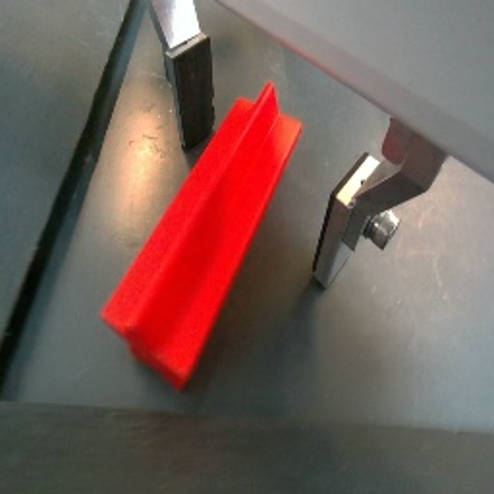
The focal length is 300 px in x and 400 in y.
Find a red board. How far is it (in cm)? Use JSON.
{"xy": [168, 301], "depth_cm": 9.9}
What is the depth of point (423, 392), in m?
0.111
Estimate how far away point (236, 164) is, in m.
0.120
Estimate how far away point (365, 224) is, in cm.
9.9
